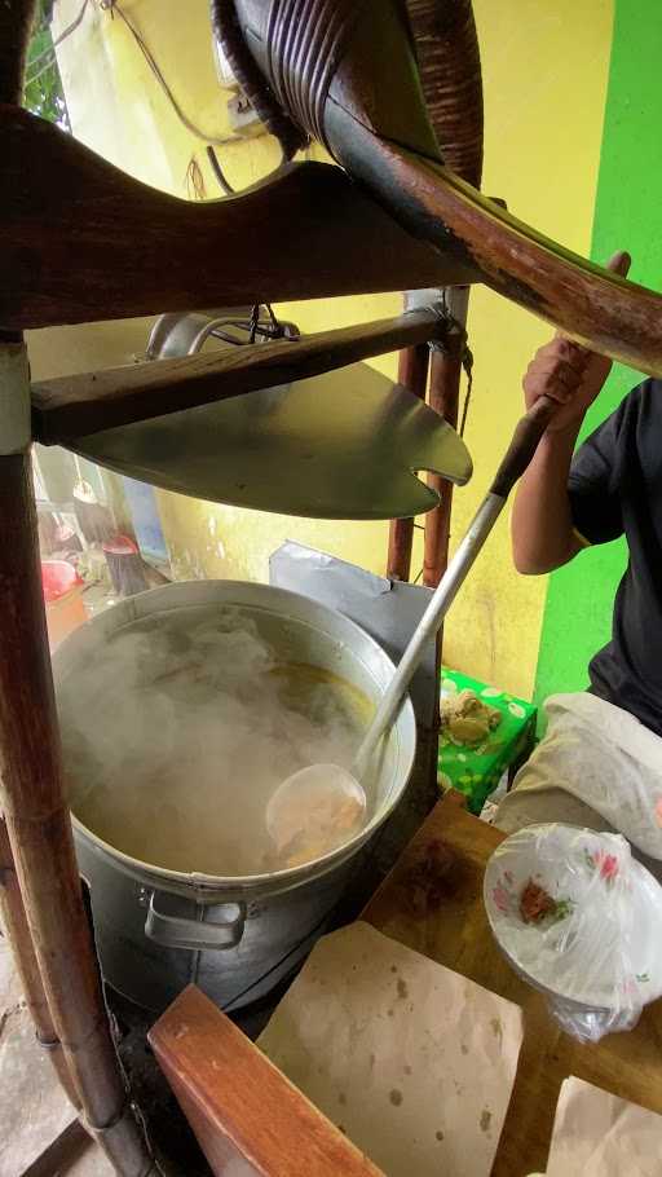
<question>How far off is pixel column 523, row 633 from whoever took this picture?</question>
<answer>about 179 cm</answer>
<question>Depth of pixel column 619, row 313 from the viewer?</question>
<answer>about 40 cm</answer>
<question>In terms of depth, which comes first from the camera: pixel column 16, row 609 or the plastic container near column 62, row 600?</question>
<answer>pixel column 16, row 609</answer>
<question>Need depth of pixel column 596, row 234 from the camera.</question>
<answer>about 126 cm</answer>
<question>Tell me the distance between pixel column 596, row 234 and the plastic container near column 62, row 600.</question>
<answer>about 145 cm</answer>
